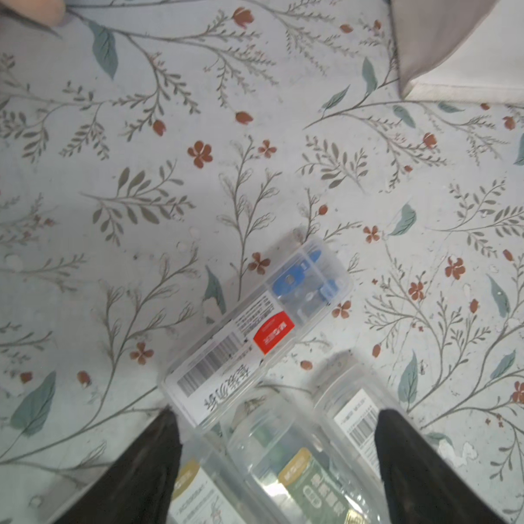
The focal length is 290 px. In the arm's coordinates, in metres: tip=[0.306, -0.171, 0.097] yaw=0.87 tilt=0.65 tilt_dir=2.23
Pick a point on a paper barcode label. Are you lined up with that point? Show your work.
Paper barcode label: at (356, 419)
Going straight down, the gripper lands at: (265, 374)
Offset right in the image ≈ 0.055 m
Offset up in the image ≈ -0.025 m
Image right, in the arm's axes = (cos(yaw), sin(yaw)) = (cos(0.87), sin(0.87)) = (0.645, 0.764)
Image up, in the arm's axes = (-sin(yaw), cos(yaw)) = (-0.764, 0.645)
Move = offset right × image right + offset up × image up = 0.055 × (0.645, 0.764) + (-0.025) × (-0.764, 0.645) = (0.055, 0.026) m
Goal = tip + move = (0.306, -0.171) + (0.055, 0.026) = (0.361, -0.145) m
Length of the move = √(0.055² + 0.026²) = 0.061 m
Lined up (within 0.02 m)? 0.061 ≥ 0.02, so no
